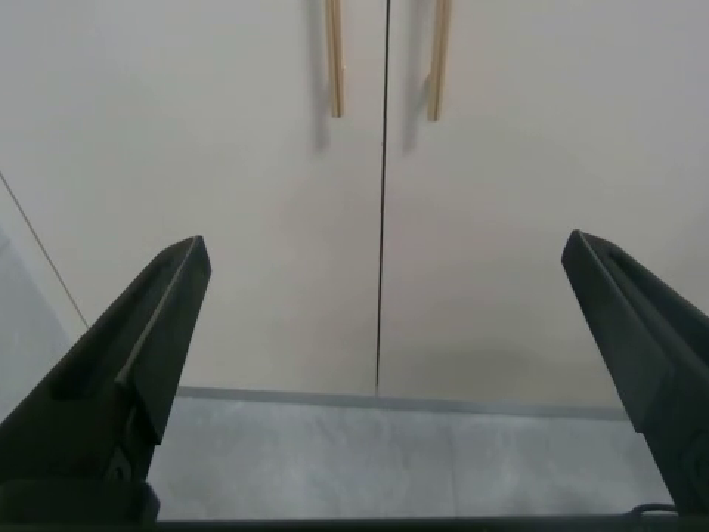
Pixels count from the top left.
the surface at x=95, y=186 depth value:
47cm
the surface at x=95, y=186 → the surface at x=473, y=68 length:
37cm
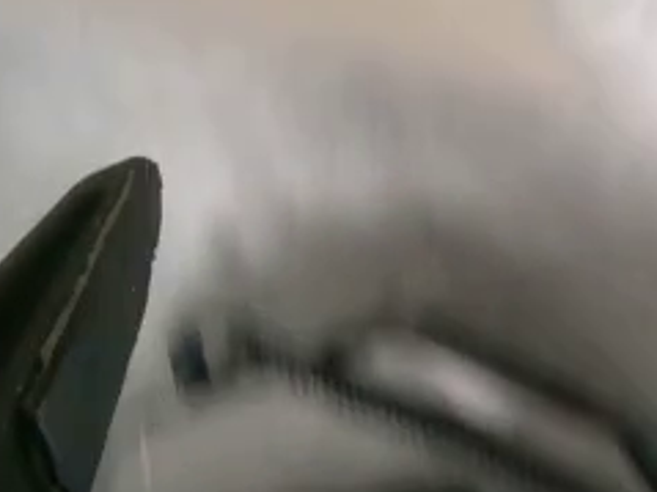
the surface at x=226, y=1 depth value:
87cm
the surface at x=355, y=152 → the surface at x=570, y=482 length:
38cm
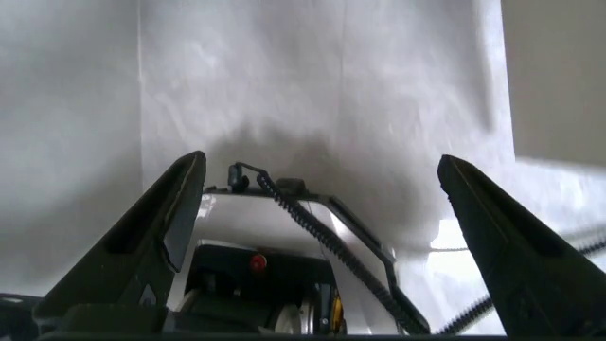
the surface at x=418, y=98 depth value:
68cm
the surface at x=418, y=98 → the surface at x=401, y=190 length:
21cm
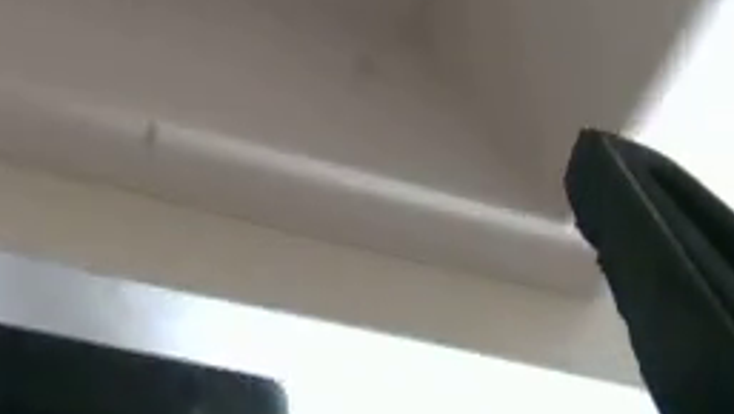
the surface at x=195, y=218 depth value:
21cm
the surface at x=724, y=315 → the surface at x=678, y=355 length:
1cm
